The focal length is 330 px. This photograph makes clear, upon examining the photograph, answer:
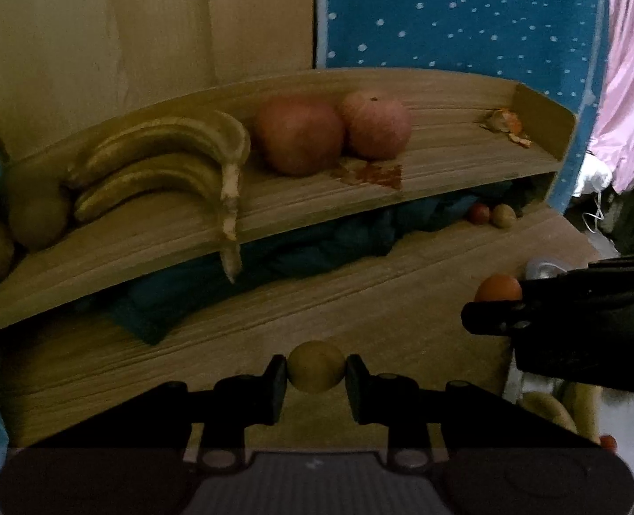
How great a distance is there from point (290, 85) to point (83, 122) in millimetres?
185

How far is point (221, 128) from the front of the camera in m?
0.21

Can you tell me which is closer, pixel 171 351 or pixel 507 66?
pixel 171 351

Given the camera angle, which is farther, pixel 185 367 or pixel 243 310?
pixel 243 310

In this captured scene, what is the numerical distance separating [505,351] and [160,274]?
0.886 ft

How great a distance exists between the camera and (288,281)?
0.27 metres

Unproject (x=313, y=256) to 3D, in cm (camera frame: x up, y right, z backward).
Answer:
(0.1, -0.3, -26.3)

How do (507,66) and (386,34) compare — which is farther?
(507,66)

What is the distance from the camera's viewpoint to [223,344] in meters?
0.23

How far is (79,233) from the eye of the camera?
212 mm

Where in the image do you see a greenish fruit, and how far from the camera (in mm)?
(315,366), 145 mm

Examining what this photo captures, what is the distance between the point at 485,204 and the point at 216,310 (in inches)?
11.75

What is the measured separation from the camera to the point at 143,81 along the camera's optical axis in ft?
0.71

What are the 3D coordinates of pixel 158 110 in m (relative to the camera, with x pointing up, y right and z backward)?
(0.117, -0.123, -0.217)

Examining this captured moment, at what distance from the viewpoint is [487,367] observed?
21.7 cm

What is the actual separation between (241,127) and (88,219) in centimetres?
14.3

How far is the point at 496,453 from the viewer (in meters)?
0.05

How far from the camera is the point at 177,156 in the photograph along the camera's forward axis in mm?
224
